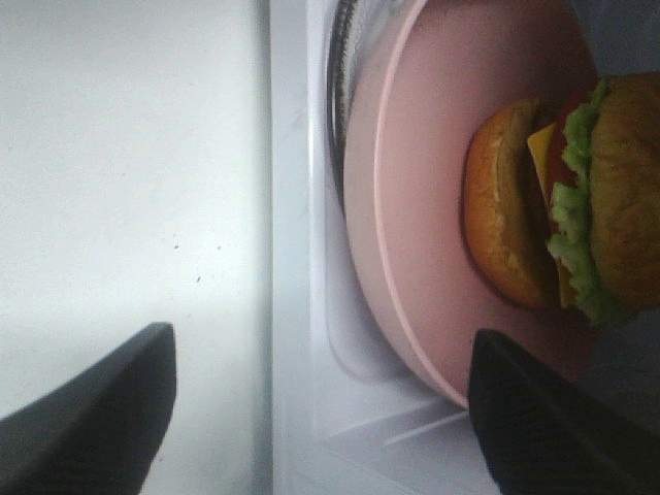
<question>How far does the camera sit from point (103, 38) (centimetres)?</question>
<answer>19</answer>
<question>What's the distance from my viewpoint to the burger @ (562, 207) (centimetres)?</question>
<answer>19</answer>
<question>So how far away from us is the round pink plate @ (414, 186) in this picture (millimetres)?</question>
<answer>219</answer>
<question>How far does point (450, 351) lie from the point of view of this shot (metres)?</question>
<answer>0.22</answer>
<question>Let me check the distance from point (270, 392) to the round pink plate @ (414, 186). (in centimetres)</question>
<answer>11</answer>
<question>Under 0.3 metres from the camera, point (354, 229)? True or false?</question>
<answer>True</answer>
